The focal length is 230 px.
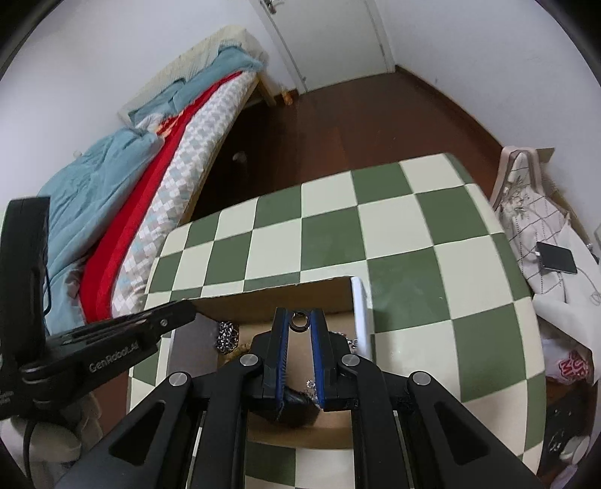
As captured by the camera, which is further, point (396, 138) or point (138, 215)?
point (396, 138)

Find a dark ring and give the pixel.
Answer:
(299, 322)

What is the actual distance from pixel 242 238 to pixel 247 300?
146mm

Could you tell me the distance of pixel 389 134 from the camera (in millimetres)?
996

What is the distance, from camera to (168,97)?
1409 millimetres

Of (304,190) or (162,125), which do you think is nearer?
(304,190)

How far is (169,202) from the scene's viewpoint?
0.514 m

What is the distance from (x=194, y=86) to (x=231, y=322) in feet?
5.902

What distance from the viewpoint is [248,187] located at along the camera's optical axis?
116.9 centimetres

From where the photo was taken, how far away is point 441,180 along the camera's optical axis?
0.806 ft

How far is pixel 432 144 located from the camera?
861 millimetres

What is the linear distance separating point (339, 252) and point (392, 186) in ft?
0.376

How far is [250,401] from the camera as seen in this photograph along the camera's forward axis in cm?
6.4

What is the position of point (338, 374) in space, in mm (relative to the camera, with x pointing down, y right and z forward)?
(42, 14, 75)

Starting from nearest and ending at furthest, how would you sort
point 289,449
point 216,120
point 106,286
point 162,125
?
1. point 289,449
2. point 106,286
3. point 216,120
4. point 162,125

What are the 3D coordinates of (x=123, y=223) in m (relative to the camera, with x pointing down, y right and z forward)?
(-0.086, -0.464, 0.477)

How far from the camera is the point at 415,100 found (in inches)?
43.15

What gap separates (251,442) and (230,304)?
14.7 cm
